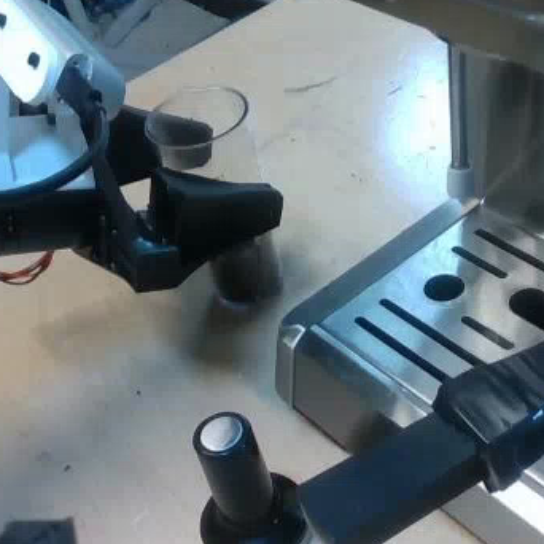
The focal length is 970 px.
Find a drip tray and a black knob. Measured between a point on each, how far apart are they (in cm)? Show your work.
Drip tray: at (465, 290), depth ≈ 44.5 cm
Black knob: at (253, 528), depth ≈ 41.8 cm
Gap across the image ≈ 14.1 cm
Depth gap = 44.5 - 41.8 = 2.7 cm
Straight-line distance = sqrt(gap across the image^2 + depth gap^2) = sqrt(14.1^2 + 2.7^2) = 14.4 cm
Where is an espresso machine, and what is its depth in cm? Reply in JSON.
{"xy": [540, 266], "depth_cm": 44.7}
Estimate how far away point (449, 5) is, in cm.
25.8
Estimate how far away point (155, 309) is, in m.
0.563
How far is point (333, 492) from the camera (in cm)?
25.3
